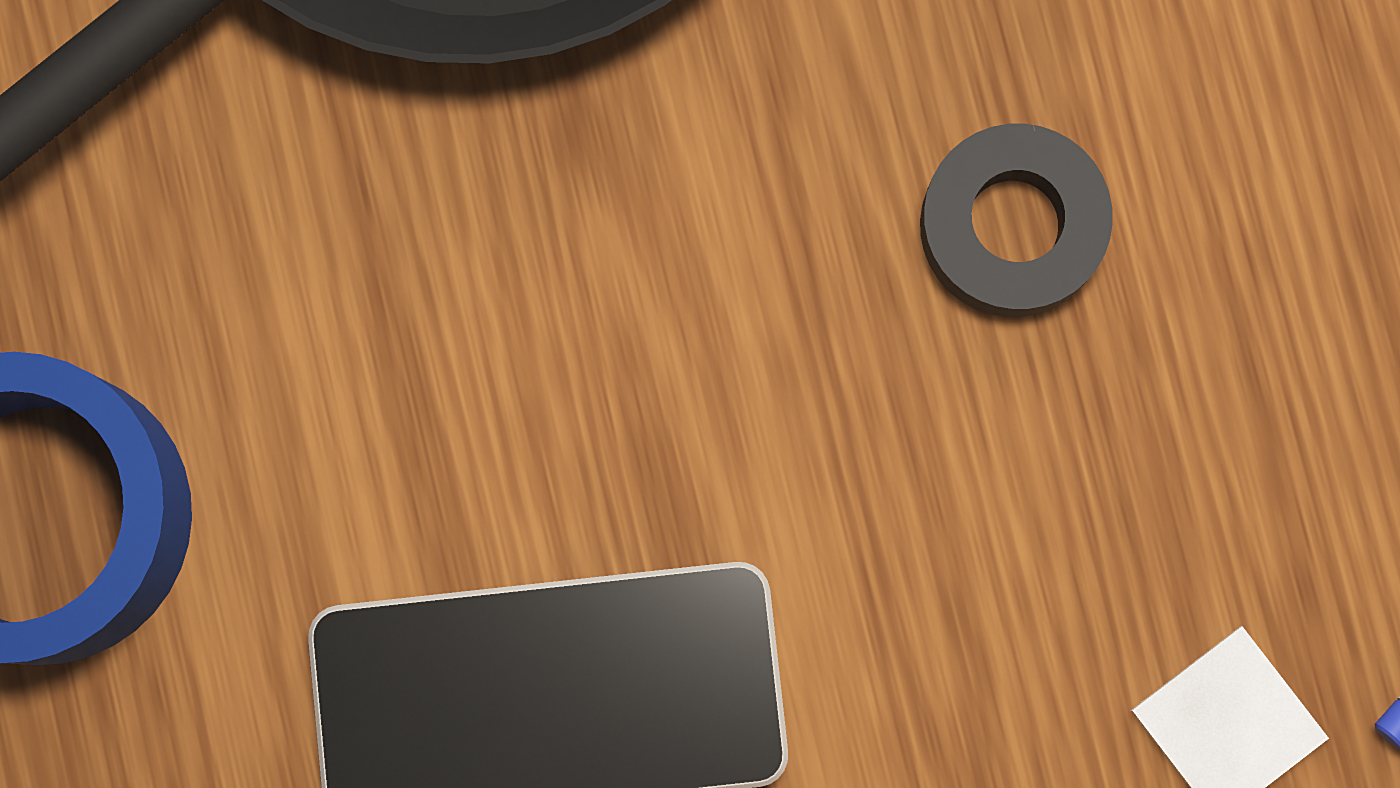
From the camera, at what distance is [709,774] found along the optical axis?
90.0 cm

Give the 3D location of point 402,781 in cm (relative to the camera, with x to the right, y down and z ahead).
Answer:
(-10.1, 13.1, 90.1)

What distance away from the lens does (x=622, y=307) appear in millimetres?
927

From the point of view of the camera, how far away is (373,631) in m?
0.906

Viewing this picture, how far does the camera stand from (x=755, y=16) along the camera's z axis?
938mm

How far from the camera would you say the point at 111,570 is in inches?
34.23

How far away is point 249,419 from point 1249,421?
0.346m

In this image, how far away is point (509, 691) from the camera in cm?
90.4

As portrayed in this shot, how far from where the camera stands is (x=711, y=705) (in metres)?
0.903

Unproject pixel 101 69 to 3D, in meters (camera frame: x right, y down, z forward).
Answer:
(-0.199, -0.108, 0.884)

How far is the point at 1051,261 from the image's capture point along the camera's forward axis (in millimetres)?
909

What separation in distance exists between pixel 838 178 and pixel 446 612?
0.203 meters

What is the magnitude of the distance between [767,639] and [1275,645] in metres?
0.174

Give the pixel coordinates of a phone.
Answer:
[555,685]

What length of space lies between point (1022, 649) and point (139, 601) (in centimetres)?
29.8
